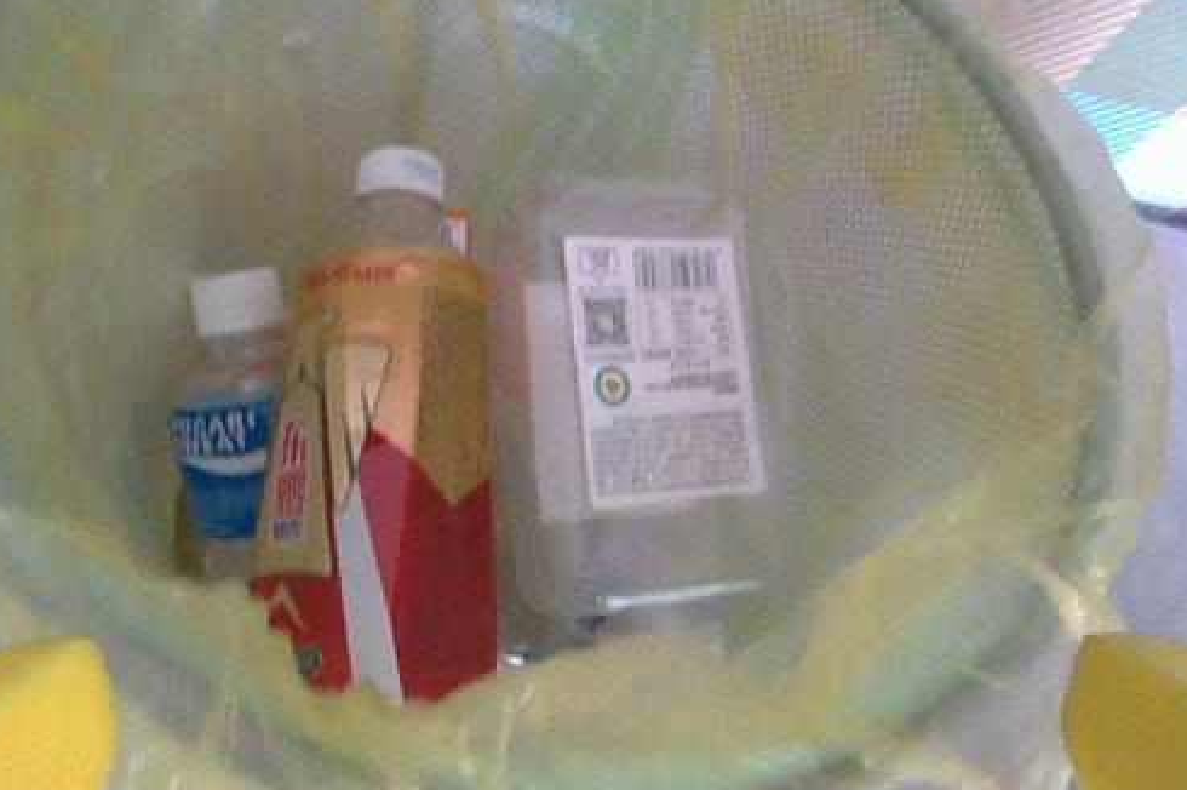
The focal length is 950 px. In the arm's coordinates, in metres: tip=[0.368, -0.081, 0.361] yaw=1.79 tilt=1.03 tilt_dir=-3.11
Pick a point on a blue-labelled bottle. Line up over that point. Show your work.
Blue-labelled bottle: at (224, 408)
Going straight down, the gripper lands at: (475, 758)
Error right in the image ≈ -0.059 m
Error up in the image ≈ 0.127 m
Image right, in the arm's axes = (cos(yaw), sin(yaw)) = (cos(1.79), sin(1.79)) = (-0.217, 0.976)
Image up, in the arm's axes = (-sin(yaw), cos(yaw)) = (-0.976, -0.217)
Move = error right × image right + error up × image up = -0.059 × (-0.217, 0.976) + 0.127 × (-0.976, -0.217) = (-0.111, -0.085) m
New position = tip + move = (0.368, -0.081) + (-0.111, -0.085) = (0.257, -0.166) m
Distance to move = √((-0.111)² + (-0.085)²) = 0.140 m
Lined up before the move (within 0.02 m)? 0.140 ≥ 0.02, so no
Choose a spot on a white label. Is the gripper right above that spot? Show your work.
White label: at (667, 386)
Going straight down, the gripper lands at: (475, 758)
Error right in the image ≈ 0.076 m
Error up in the image ≈ 0.121 m
Image right, in the arm's axes = (cos(yaw), sin(yaw)) = (cos(1.79), sin(1.79)) = (-0.217, 0.976)
Image up, in the arm's axes = (-sin(yaw), cos(yaw)) = (-0.976, -0.217)
Move = error right × image right + error up × image up = 0.076 × (-0.217, 0.976) + 0.121 × (-0.976, -0.217) = (-0.135, 0.048) m
New position = tip + move = (0.368, -0.081) + (-0.135, 0.048) = (0.233, -0.033) m
Distance to move = √((-0.135)² + 0.048²) = 0.143 m
Lined up (within 0.02 m)? 0.143 ≥ 0.02, so no
